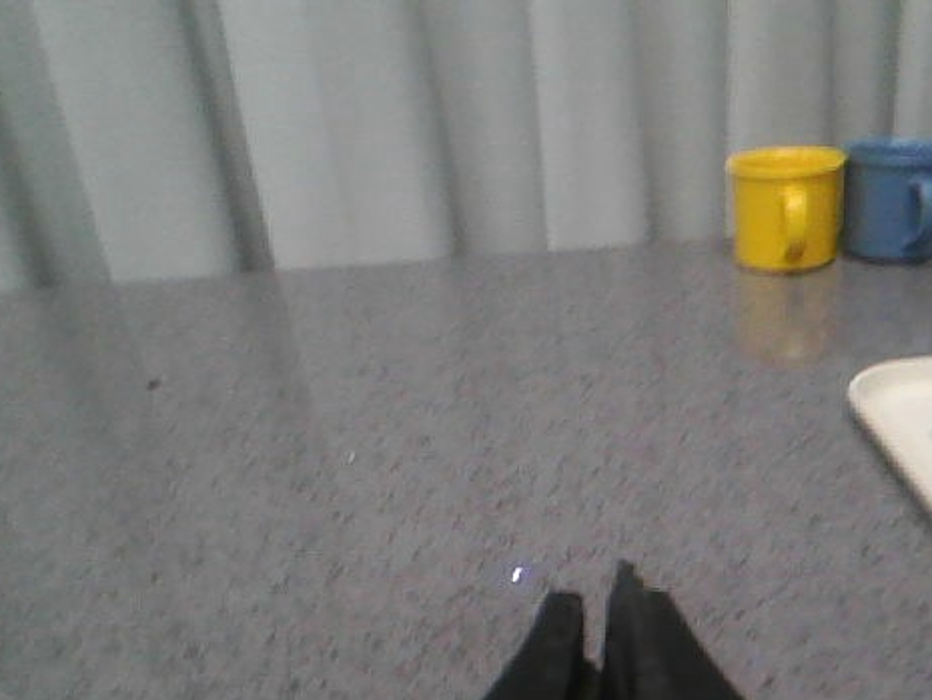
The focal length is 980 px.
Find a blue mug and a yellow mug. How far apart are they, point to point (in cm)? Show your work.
Blue mug: at (898, 179), depth: about 61.2 cm
Yellow mug: at (786, 189), depth: about 60.6 cm
Difference across the image: about 7.1 cm
Depth difference = 61.2 - 60.6 = 0.6 cm
Straight-line distance = sqrt(difference across the image^2 + depth difference^2) = sqrt(7.1^2 + 0.6^2) = 7.1 cm
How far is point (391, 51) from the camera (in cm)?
65.8
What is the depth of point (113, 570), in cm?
36.3
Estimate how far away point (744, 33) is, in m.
0.669
